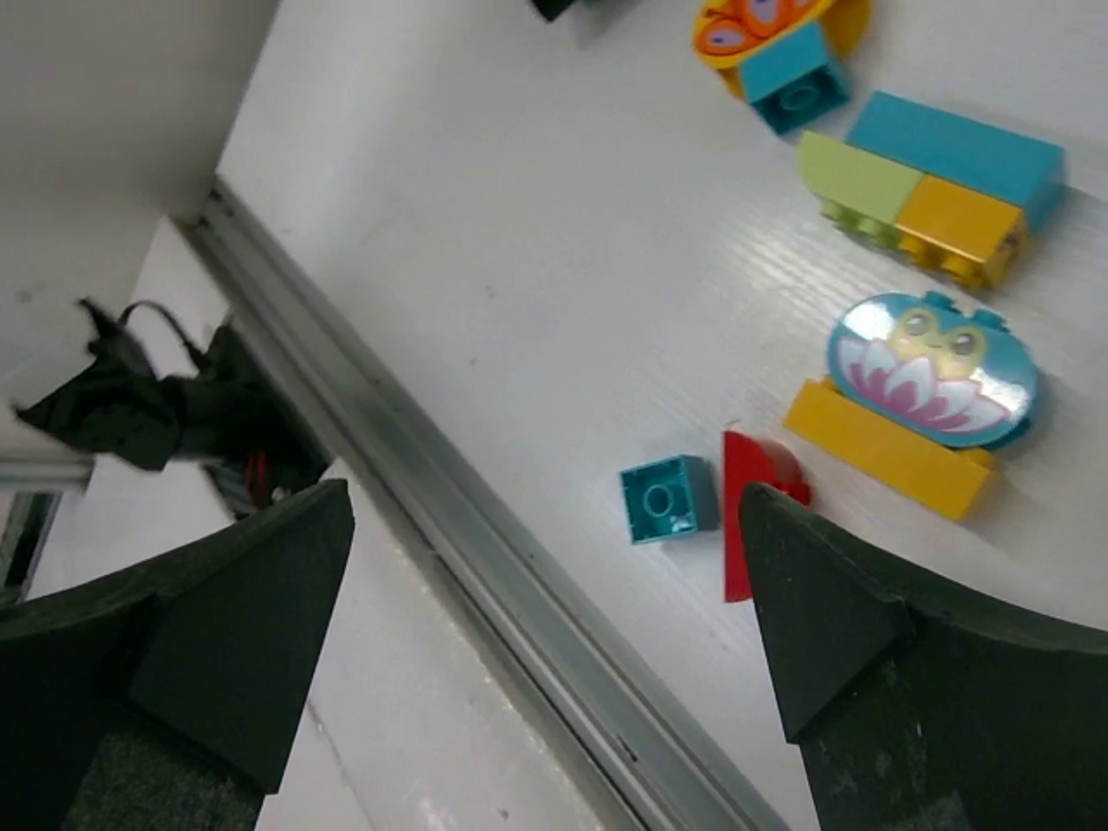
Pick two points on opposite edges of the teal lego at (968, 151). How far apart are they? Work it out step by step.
Physical size: about 6.9 cm
Edge pixels: (867, 103), (1062, 197)
Size in the image = sqrt((1062 - 867)^2 + (197 - 103)^2) = 216 px
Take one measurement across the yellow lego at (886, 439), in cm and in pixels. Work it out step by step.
Physical size: about 6.3 cm
Edge pixels: (800, 392), (981, 492)
Size in the image = sqrt((981 - 800)^2 + (492 - 392)^2) = 207 px
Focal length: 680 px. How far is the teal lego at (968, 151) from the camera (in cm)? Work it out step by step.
Depth = focal length * physical size / size in the image = 680 * 6.9 / 216 = 21.7 cm
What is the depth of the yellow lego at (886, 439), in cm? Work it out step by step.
Depth = focal length * physical size / size in the image = 680 * 6.3 / 207 = 20.7 cm
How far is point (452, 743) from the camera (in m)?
0.36
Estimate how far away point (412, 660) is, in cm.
38.4
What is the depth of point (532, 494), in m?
0.35
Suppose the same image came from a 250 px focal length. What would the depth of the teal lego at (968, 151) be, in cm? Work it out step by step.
Depth = focal length * physical size / size in the image = 250 * 6.9 / 216 = 8.0 cm
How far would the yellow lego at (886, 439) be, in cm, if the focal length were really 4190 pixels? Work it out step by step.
Depth = focal length * physical size / size in the image = 4190 * 6.3 / 207 = 127.5 cm
